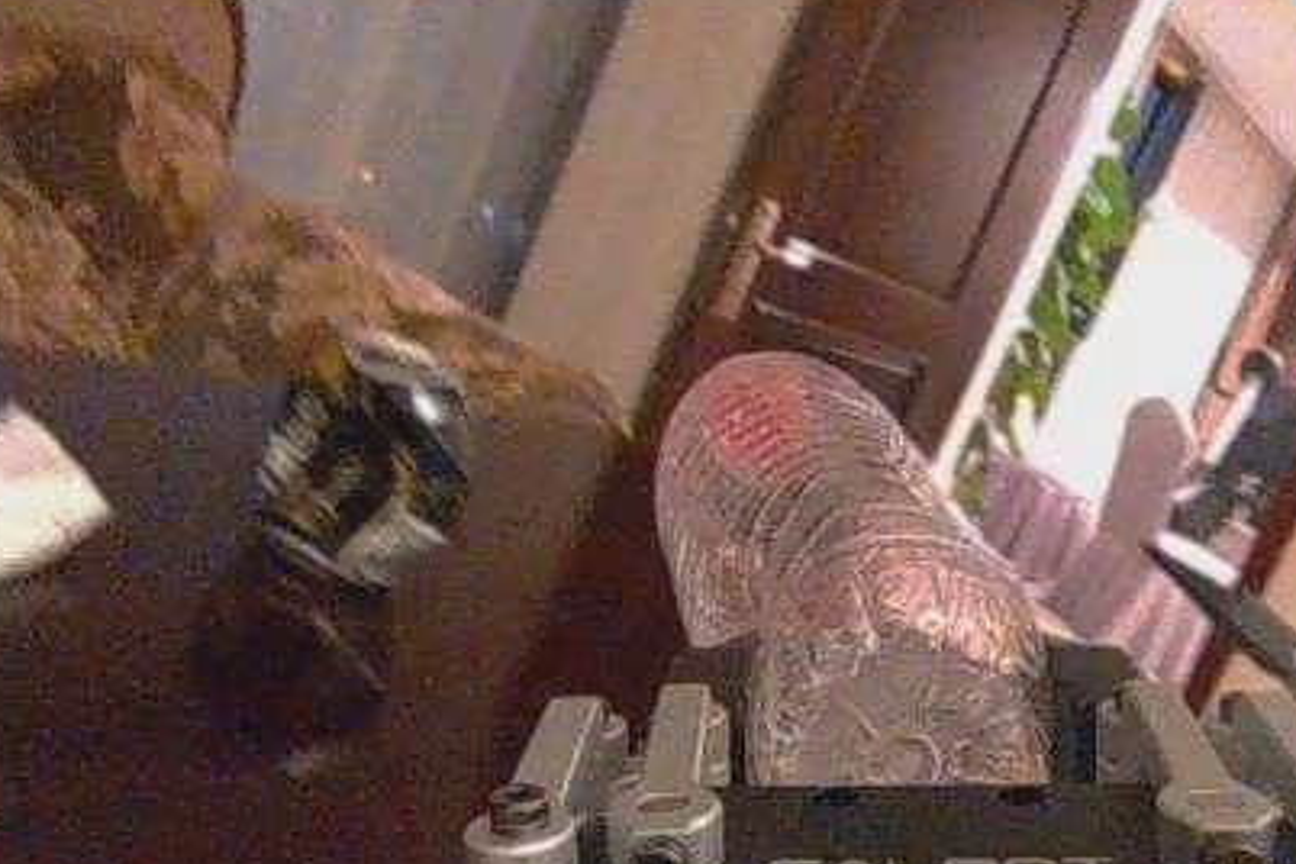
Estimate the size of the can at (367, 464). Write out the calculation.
Real size ~ 10.6 cm
Endpoints: (331, 574), (408, 342)
Size in pixels = sqrt((408 - 331)**2 + (574 - 342)**2) = 244 px
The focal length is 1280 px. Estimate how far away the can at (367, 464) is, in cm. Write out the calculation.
Distance from the camera = focal length * real size / size in pixels = 1280 * 10.6 / 244 = 55.6 cm
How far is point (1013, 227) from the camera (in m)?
2.909
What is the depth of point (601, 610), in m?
0.669
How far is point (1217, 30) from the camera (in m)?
3.021
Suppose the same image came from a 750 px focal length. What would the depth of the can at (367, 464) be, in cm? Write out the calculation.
Distance from the camera = focal length * real size / size in pixels = 750 * 10.6 / 244 = 32.6 cm
